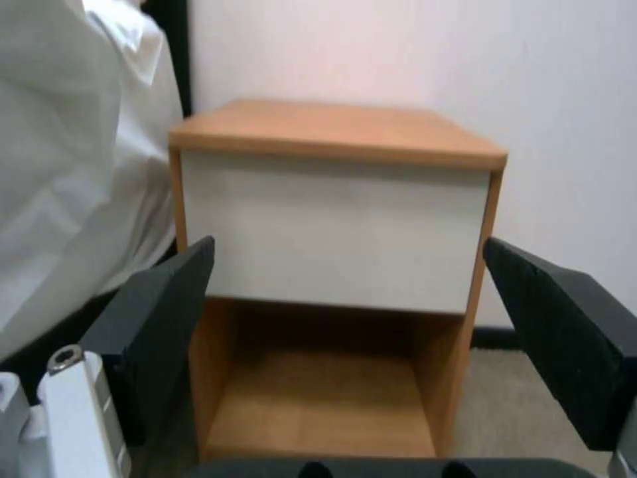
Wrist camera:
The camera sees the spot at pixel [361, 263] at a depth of 0.41 m.
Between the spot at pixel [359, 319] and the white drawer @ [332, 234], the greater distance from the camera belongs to the spot at pixel [359, 319].
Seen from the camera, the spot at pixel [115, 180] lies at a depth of 0.38 m.
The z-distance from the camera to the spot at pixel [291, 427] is 0.56 m.
